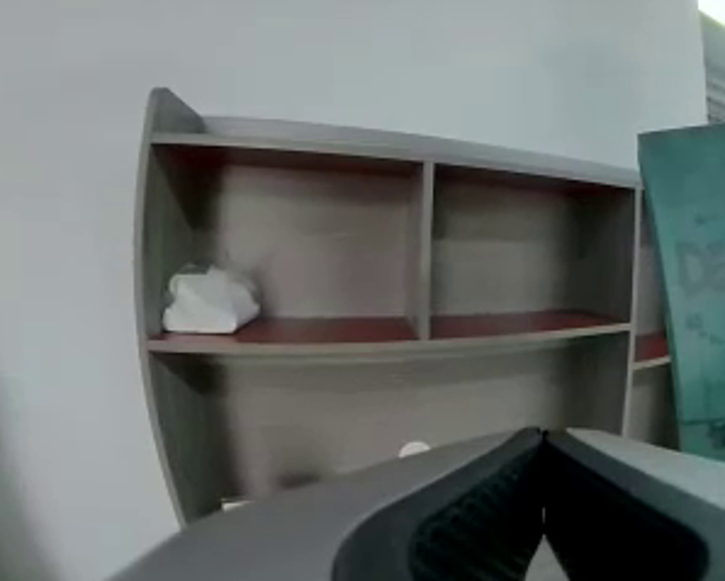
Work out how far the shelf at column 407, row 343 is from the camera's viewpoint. ~0.424 metres
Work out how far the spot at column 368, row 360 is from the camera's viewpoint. ~0.556 metres
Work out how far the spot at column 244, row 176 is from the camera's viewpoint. ~0.523 metres
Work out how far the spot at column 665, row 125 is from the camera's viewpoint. ~0.504 metres
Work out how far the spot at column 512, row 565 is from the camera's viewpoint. ~0.082 metres
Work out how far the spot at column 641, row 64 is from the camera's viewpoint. ~0.486 metres
